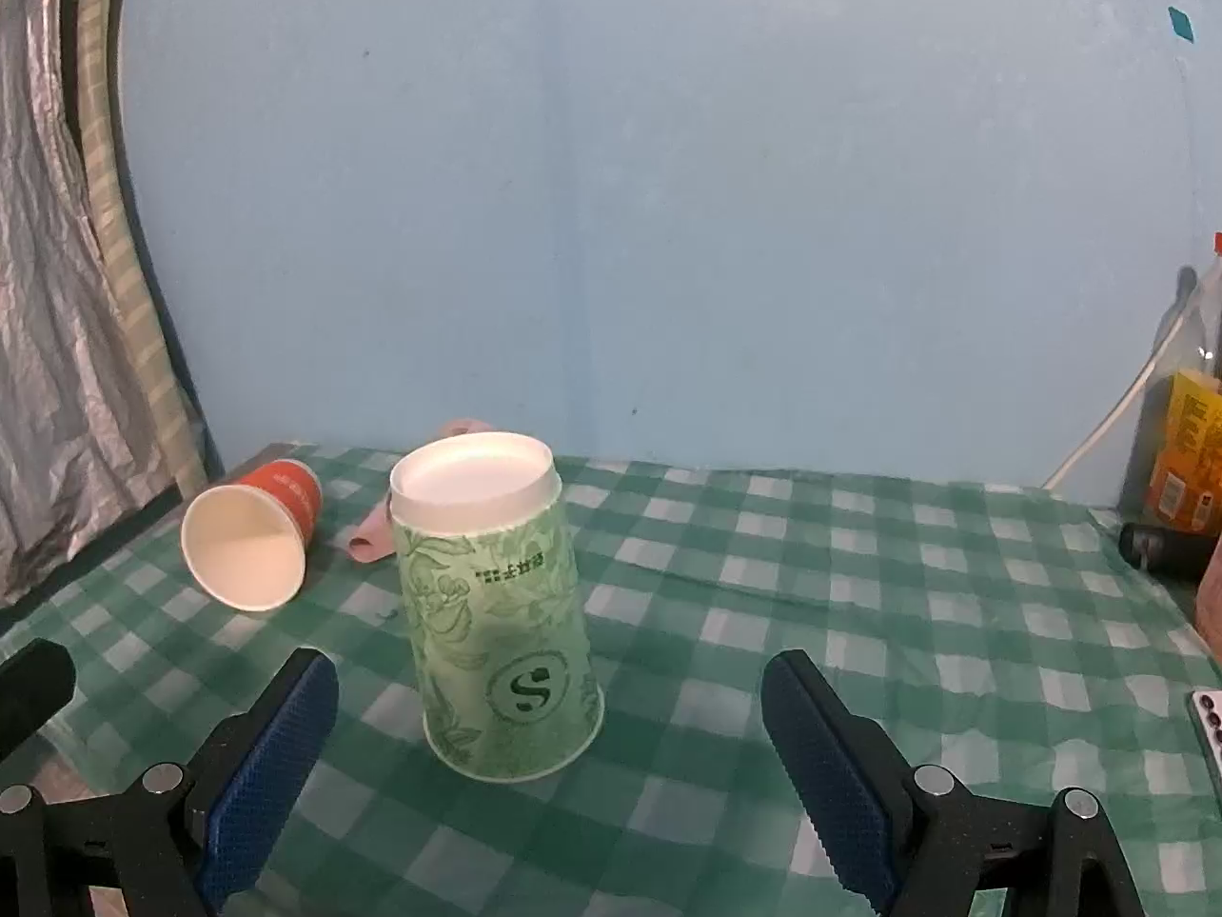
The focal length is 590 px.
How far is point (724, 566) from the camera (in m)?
0.36
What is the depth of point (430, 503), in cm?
18.4
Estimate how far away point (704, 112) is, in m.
0.35
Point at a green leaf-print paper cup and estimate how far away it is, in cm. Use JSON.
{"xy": [482, 539], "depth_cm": 18.6}
